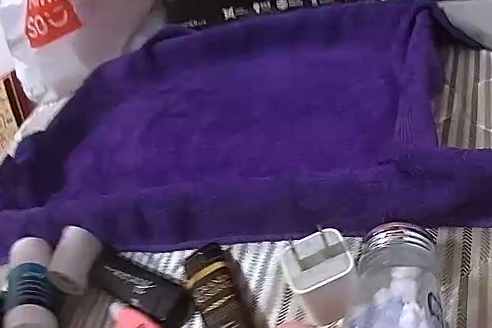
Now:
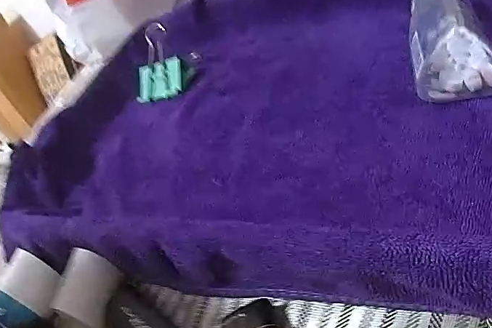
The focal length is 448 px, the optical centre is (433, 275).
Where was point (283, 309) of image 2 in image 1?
[228, 251]
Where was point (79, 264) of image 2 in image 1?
[69, 237]
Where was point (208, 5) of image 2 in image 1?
[156, 49]
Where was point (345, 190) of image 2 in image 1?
[269, 172]
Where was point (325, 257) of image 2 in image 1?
[259, 196]
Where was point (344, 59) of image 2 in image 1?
[266, 87]
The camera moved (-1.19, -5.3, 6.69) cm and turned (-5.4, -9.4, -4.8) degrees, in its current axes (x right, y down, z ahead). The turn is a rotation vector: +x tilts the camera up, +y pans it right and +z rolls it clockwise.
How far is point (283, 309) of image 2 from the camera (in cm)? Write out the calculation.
Match in image 1: (228, 251)
Lens distortion: too large to triangulate
Estimated depth ≈ 15.7 cm
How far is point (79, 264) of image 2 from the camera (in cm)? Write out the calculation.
Match in image 1: (69, 237)
Lens distortion: too large to triangulate
Estimated depth ≈ 15.7 cm
